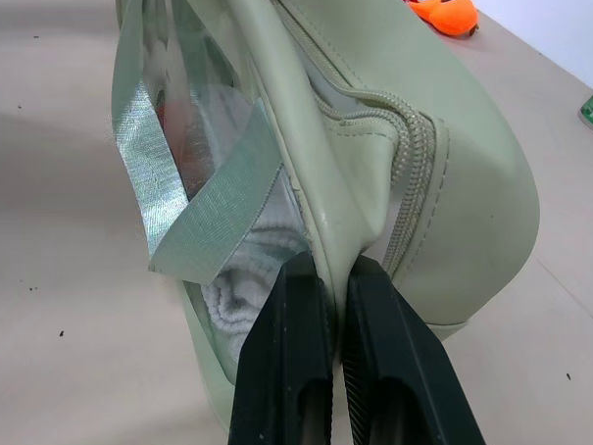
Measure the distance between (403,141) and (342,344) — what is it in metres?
0.047

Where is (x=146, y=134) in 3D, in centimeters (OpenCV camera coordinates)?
(-7.3, -4.3, 18.7)

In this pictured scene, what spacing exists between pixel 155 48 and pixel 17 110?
15.1 centimetres

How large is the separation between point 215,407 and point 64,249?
12.0 cm

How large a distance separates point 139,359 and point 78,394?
2.8 centimetres

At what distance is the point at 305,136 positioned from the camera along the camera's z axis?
0.267 feet

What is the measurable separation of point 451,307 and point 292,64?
0.291ft

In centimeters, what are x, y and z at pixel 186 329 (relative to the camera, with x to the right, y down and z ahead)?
(-5.6, 5.5, 19.8)

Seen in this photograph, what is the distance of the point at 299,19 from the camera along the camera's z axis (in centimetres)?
12.6

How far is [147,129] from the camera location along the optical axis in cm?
18.7

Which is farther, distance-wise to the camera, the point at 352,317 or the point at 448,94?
the point at 448,94

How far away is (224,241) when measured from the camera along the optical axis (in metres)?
0.125

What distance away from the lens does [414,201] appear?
3.73 inches

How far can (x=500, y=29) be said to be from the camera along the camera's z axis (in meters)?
0.641

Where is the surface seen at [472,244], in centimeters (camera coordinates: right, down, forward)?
(4.8, 0.6, 10.6)

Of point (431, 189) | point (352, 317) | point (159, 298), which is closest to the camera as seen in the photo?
point (352, 317)

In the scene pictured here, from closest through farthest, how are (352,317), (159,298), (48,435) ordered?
(352,317), (48,435), (159,298)

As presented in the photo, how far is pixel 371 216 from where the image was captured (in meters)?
0.085

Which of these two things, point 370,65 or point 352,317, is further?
point 370,65

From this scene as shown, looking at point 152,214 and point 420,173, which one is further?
point 152,214

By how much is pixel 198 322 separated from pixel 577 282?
0.276 metres

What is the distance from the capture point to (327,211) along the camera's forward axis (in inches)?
3.02

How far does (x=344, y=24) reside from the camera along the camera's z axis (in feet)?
0.399
